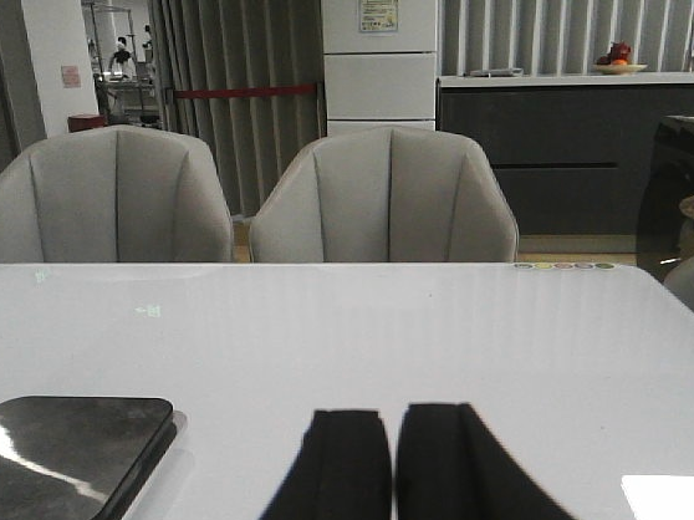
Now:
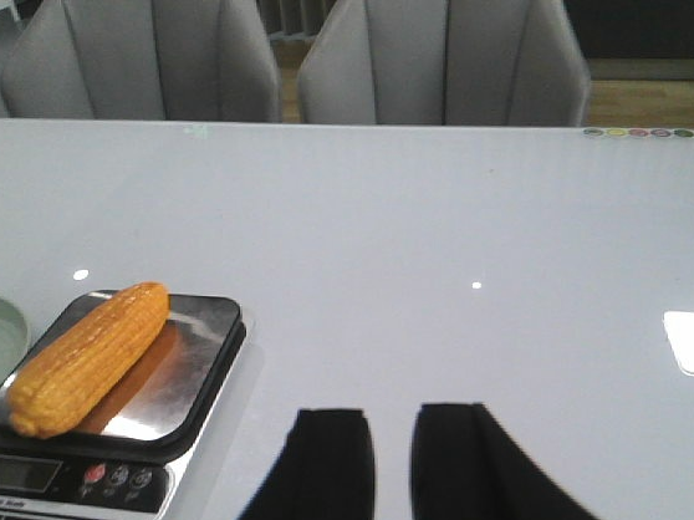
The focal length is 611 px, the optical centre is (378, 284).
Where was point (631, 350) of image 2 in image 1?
[570, 443]
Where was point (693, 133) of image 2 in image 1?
[613, 265]
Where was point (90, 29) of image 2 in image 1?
[52, 186]
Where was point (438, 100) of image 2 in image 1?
[382, 250]
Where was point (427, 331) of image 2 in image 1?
hidden
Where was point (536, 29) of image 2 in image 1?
[467, 187]
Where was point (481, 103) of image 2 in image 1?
[423, 252]
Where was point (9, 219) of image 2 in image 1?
out of view
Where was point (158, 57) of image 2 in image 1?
[116, 213]
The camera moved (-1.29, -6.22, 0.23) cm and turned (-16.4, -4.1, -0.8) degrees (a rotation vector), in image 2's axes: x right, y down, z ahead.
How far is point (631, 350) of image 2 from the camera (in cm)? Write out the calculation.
In image 1: (570, 443)
Lens distortion: small
With the camera's turn undone = (570, 443) rotated by (16.4, 4.1, 0.8) degrees = (611, 269)
Parallax in y = 269 − 350 = -81 px
Pixels from centre = 269 − 284 = -15 px
Depth = (focal length × move down − pixels from centre × move ahead) / parallax = (611 × (-6.22) − (-15) × 0.23) / (-81) = (-3800.42 − (-3.45)) / (-81) = -3796.97 / (-81) = 46.9 cm
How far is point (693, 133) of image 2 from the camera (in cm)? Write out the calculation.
In image 1: (613, 265)
Lens distortion: small
With the camera's turn undone = (613, 265) rotated by (16.4, 4.1, 0.8) degrees = (680, 84)
Parallax in y = 84 − 133 = -49 px
Pixels from centre = 84 − 284 = -200 px
Depth = (focal length × move down − pixels from centre × move ahead) / parallax = (611 × (-6.22) − (-200) × 0.23) / (-49) = (-3800.42 − (-46)) / (-49) = -3754.42 / (-49) = 76.6 cm
